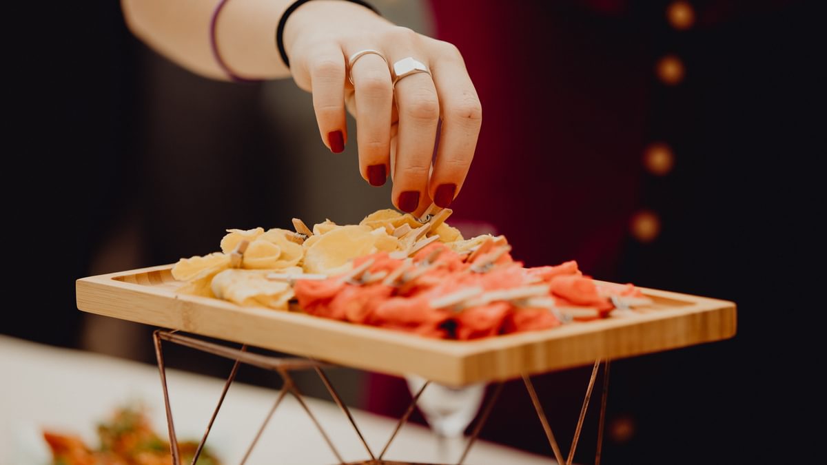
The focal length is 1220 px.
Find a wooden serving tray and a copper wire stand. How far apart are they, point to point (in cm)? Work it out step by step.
Wooden serving tray: pixel (409, 349), depth ≈ 56.3 cm
Copper wire stand: pixel (321, 366), depth ≈ 64.3 cm
Gap in the image plane ≈ 4.9 cm
Depth gap = 64.3 - 56.3 = 8.0 cm
Straight-line distance = √(gap in the image plane² + depth gap²) = √(4.9² + 8.0²) = 9.4 cm
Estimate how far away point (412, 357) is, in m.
0.56
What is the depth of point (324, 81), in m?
0.74
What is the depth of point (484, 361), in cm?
55.2
